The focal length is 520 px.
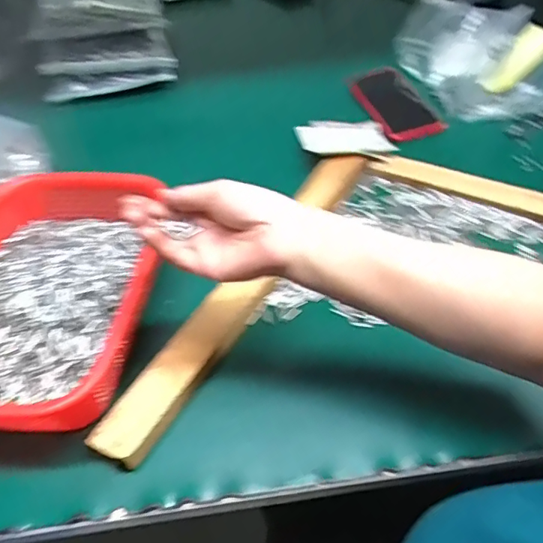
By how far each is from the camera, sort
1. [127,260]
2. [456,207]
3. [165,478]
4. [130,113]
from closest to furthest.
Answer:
[165,478]
[127,260]
[456,207]
[130,113]

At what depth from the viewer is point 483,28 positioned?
2.372ft

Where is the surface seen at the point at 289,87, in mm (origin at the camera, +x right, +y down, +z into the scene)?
(30, -314, 893)

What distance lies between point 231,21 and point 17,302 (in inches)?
29.44

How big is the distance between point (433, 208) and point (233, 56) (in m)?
0.547

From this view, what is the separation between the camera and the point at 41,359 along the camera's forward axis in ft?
1.575

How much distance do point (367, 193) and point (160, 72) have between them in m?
0.391

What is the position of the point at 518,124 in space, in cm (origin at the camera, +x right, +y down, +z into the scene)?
(32.7, -19.4, 69.4)

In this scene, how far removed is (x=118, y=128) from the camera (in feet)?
3.328

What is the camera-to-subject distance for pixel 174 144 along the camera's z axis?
3.312 feet

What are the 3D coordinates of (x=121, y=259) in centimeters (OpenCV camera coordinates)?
(-15.5, -1.3, 54.0)

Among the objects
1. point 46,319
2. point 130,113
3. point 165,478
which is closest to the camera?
point 165,478

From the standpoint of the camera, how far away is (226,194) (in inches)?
15.29

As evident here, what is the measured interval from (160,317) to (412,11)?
2.017 ft

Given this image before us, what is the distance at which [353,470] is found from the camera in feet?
1.361

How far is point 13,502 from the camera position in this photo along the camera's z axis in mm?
442

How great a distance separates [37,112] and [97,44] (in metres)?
0.251

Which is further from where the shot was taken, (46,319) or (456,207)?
(456,207)

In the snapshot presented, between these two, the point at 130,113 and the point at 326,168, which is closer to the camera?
the point at 326,168

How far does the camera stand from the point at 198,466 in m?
0.428

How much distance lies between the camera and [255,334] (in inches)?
20.53

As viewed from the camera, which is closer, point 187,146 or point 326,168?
point 326,168

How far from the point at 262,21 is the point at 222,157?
0.901 feet
